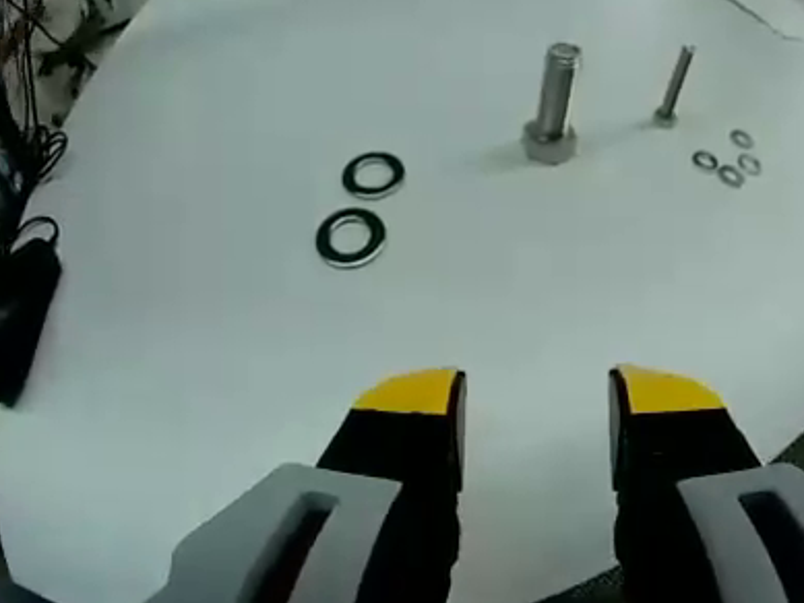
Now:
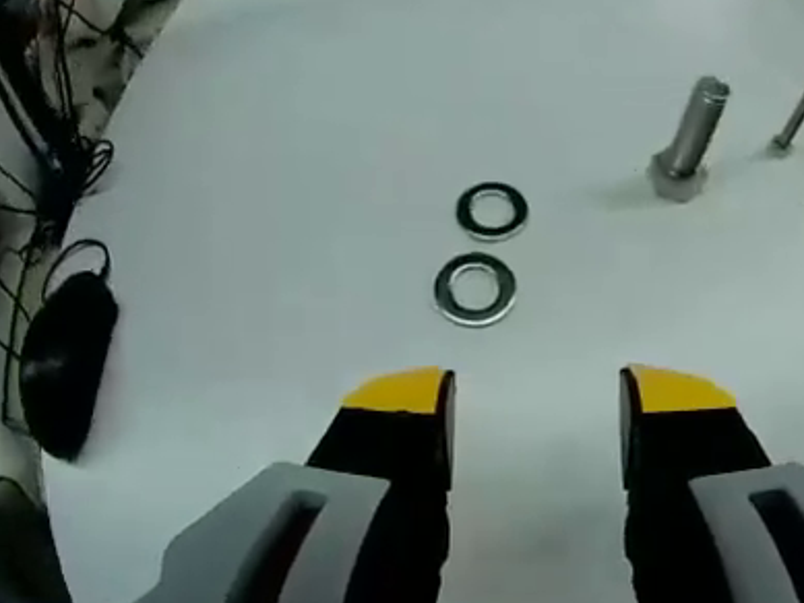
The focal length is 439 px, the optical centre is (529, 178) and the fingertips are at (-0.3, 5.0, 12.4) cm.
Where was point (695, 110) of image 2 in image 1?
[552, 74]
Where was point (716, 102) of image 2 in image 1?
[568, 63]
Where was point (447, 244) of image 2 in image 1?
[330, 203]
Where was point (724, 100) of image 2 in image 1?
[574, 59]
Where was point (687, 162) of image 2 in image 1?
[554, 124]
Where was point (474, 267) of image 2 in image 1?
[351, 220]
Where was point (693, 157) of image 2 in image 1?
[558, 119]
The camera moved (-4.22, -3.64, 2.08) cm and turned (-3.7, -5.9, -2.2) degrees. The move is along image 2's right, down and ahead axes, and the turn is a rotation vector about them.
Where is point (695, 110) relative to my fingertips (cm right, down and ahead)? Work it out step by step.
Same point in image 1: (552, 74)
Lens distortion: too large to triangulate
Depth by eye ≈ 19.9 cm
Right of the camera ≈ 8.0 cm
Down from the camera ≈ -3.3 cm
From the fingertips = (right, down, depth) - fingertips = (8.0, -3.3, 19.9) - (-0.3, 5.0, 12.4) = (8.3, -8.3, 7.5) cm
Between the fingers? no
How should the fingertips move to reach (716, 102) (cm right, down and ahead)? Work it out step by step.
Same point in image 1: (568, 63)
Lens distortion: too large to triangulate
Depth by eye ≈ 19.1 cm
Right of the camera ≈ 8.8 cm
Down from the camera ≈ -3.6 cm
From the fingertips = (right, down, depth) - fingertips = (8.8, -3.6, 19.1) - (-0.3, 5.0, 12.4) = (9.1, -8.6, 6.7) cm
Between the fingers? no
